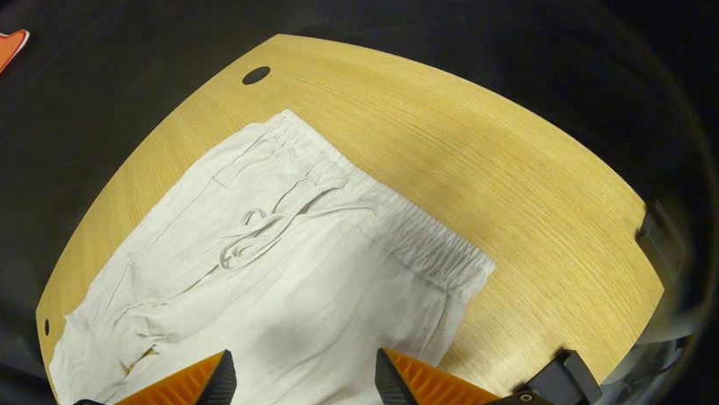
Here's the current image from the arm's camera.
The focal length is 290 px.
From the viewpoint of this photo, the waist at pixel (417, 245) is 0.184m away.
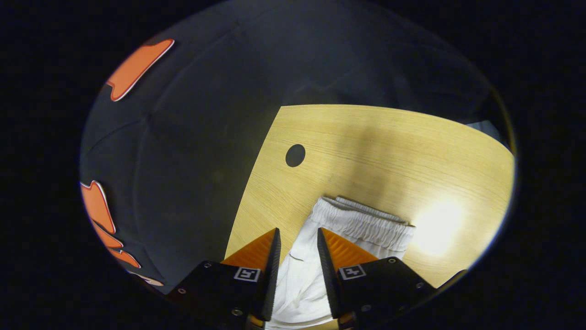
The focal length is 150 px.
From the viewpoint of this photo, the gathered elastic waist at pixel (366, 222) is 0.159m away.
